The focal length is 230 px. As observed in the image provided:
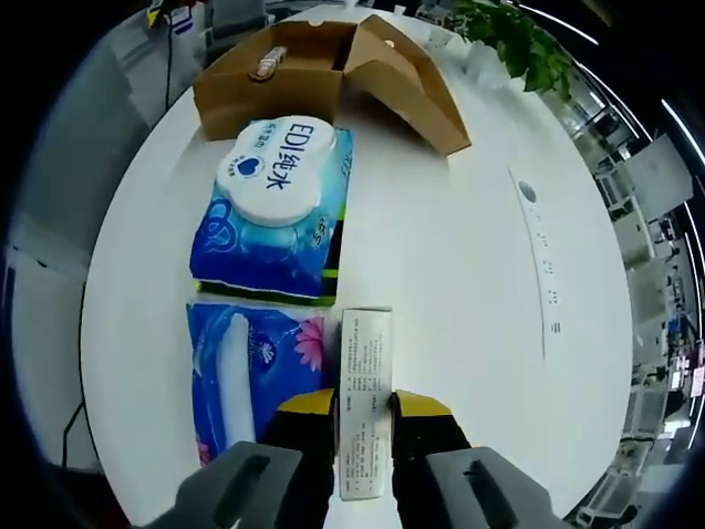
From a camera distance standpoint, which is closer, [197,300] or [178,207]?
[197,300]

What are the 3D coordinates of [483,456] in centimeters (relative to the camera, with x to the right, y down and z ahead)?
(3.8, 5.6, 4.3)

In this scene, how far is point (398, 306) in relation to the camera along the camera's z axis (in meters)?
0.19

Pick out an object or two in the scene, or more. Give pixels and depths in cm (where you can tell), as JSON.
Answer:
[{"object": "white counter", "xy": [464, 275], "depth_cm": 21.2}, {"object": "open cardboard shoe box", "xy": [331, 76]}, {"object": "blue flower-printed soft pack", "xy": [247, 370], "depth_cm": 10.4}, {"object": "slim white printed carton", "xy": [365, 386], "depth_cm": 10.6}, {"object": "leafy plant", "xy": [514, 49]}]

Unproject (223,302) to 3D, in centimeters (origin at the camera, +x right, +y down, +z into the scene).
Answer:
(-10.5, 2.9, 16.7)

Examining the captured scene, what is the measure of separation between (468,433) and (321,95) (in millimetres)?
353

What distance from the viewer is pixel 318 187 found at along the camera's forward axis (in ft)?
0.45

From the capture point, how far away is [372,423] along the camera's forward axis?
0.10 meters

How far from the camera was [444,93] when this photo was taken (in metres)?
0.27

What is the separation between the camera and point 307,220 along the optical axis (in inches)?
5.34

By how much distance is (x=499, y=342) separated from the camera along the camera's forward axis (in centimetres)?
19.6

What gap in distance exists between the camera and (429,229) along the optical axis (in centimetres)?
22.1

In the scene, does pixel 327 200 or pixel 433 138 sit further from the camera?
pixel 433 138

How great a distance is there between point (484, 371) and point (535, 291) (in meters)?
0.13

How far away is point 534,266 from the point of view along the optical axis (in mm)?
238

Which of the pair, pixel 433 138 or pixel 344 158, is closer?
pixel 344 158

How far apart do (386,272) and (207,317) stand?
0.14m

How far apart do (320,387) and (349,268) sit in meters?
0.10
